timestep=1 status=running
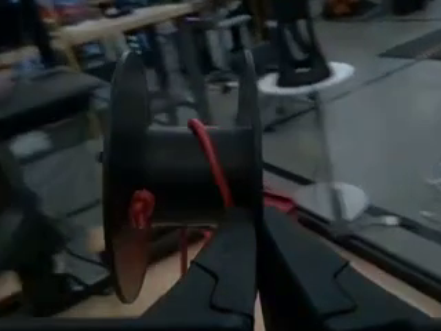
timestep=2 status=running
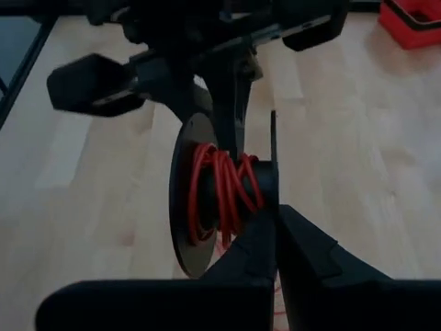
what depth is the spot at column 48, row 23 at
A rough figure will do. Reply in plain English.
Maybe 22 inches.
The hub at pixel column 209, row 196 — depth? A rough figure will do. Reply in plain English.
Maybe 4 inches.
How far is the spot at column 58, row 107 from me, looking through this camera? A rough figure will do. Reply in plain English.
I'd say 8 inches.
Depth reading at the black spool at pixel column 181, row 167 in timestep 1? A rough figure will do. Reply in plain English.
Looks like 5 inches.
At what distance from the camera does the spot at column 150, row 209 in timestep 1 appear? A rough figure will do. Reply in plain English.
Its depth is about 5 inches.
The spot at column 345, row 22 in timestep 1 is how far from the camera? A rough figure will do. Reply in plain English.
Maybe 219 inches.
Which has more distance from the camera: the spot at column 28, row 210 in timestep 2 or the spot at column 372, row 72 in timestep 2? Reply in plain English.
The spot at column 372, row 72 in timestep 2 is deeper.
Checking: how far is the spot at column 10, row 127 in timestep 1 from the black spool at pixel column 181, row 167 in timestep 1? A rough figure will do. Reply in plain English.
~36 inches
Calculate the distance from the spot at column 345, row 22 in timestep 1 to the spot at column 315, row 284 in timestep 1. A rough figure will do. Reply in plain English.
Looks like 235 inches.
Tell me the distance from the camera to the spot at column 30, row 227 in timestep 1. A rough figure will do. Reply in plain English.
That's 22 inches.
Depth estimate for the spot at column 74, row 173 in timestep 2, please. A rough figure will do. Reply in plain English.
It's 15 inches away.
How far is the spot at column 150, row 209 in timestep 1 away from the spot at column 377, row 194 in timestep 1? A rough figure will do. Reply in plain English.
It comes to 85 inches.
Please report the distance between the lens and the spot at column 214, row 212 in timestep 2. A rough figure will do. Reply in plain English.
Roughly 5 inches.
